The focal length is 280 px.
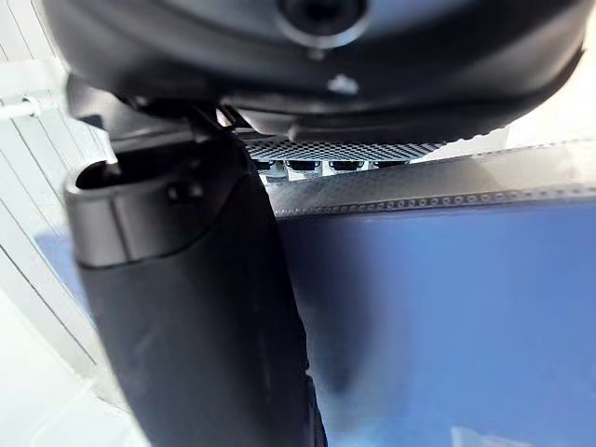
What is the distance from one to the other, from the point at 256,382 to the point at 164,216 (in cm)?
4.0

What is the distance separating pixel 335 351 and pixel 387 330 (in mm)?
22

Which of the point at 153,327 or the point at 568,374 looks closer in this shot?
the point at 153,327

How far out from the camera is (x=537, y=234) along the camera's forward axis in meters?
0.063

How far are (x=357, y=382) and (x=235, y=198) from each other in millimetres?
86

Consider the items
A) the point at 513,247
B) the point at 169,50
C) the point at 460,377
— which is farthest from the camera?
the point at 460,377

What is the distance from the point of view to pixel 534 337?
7.5cm

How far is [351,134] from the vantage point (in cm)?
6.4

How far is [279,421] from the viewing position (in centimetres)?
6.8

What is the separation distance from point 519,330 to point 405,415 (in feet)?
0.183

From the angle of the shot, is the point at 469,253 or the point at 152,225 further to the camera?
the point at 469,253

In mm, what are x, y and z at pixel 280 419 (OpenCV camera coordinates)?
(-5, 46, 68)

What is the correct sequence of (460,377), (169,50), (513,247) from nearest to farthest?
(169,50), (513,247), (460,377)

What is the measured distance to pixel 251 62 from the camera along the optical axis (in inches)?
1.82

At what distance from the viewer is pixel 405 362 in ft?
0.305

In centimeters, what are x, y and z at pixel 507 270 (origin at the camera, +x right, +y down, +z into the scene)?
(5.0, 1.1, 6.9)

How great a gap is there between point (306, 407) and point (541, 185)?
0.082 metres

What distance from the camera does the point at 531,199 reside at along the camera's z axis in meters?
0.060

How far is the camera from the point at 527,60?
0.050 m

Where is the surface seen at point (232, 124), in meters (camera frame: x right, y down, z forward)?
(-0.016, -0.023, 0.064)

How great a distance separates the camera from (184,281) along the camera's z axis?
0.051 m

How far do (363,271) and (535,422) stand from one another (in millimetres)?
75

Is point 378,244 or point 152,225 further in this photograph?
point 378,244
